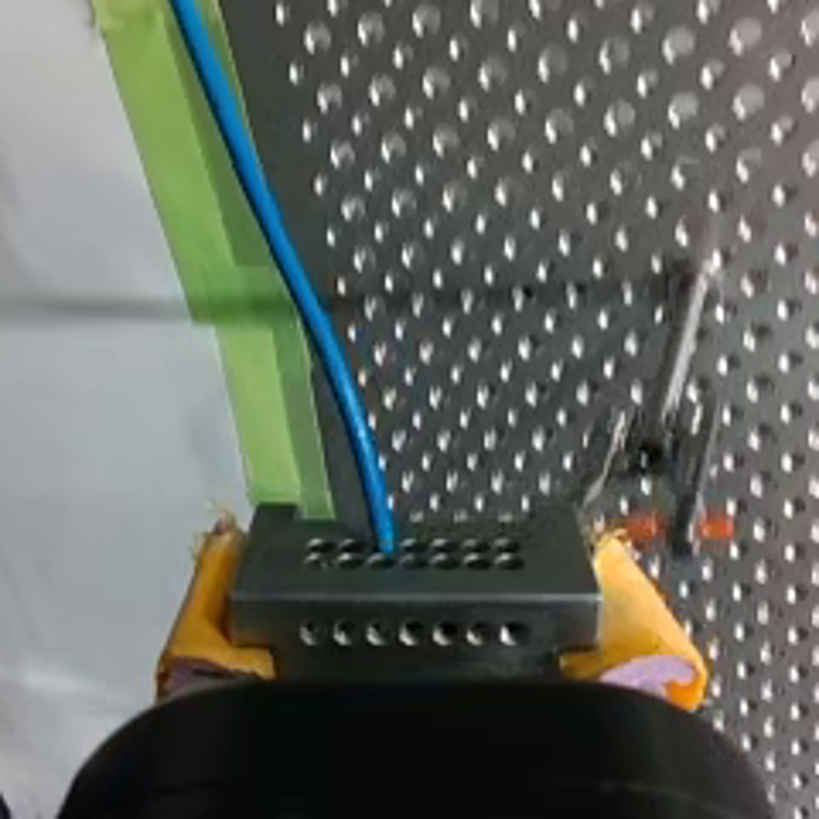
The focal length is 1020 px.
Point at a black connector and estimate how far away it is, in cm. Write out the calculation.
Position in the image: (414, 568)
Endpoints: (233, 592), (598, 592)
Apparent size = 598 - 233 = 365 px
Actual size ≈ 4.0 cm
Distance from the camera = focal length · actual size / apparent size = 1020 · 4.0 / 365 = 11.2 cm
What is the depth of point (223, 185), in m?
0.394
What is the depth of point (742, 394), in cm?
36.7
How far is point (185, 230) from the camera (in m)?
0.410
